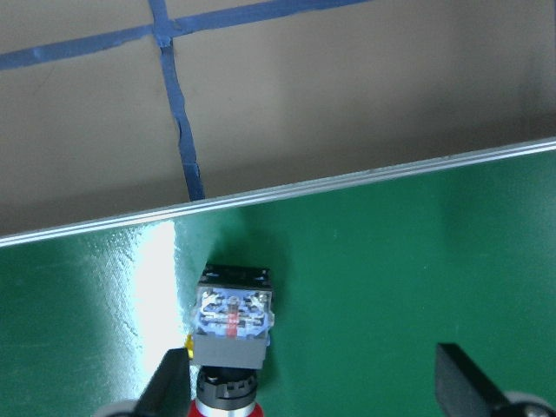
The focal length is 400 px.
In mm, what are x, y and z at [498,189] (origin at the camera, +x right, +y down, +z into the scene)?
(106, -9, 196)

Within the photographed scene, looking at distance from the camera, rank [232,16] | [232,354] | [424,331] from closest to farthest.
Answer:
[232,354], [424,331], [232,16]

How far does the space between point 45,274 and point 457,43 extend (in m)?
0.268

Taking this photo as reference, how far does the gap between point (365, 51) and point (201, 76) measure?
0.334 ft

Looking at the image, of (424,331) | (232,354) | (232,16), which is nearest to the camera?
(232,354)

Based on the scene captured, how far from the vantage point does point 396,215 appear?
199 mm

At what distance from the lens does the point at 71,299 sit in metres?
0.206

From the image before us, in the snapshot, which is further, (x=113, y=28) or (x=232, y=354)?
(x=113, y=28)

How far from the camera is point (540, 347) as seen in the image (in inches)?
8.37

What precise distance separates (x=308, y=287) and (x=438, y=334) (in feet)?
0.240

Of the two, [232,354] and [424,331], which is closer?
[232,354]

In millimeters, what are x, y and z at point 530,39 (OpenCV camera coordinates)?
(155, -104, 248)

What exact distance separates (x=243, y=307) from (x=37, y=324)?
111 mm

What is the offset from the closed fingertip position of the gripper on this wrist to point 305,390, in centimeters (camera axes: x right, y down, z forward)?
(0.2, 4.0, 5.7)

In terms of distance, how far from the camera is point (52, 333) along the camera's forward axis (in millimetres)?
210

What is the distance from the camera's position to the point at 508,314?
20.9cm

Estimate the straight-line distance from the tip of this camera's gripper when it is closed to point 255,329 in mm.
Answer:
38

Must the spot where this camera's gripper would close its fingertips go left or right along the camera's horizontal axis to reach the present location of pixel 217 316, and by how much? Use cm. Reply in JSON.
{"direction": "left", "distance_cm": 4.1}

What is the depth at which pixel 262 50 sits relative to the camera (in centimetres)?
24.8

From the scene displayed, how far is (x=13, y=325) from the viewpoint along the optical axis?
20.9cm

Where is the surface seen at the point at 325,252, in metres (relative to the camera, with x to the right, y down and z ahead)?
(0.023, 0.022, 0.203)

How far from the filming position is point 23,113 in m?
0.254

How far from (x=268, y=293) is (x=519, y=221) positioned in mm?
129

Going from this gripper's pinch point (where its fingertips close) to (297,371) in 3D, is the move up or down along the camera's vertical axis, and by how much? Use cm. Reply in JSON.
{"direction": "down", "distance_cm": 2.9}

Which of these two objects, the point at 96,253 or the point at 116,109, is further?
the point at 116,109

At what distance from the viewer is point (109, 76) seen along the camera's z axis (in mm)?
250

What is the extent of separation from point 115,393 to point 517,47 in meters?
0.311
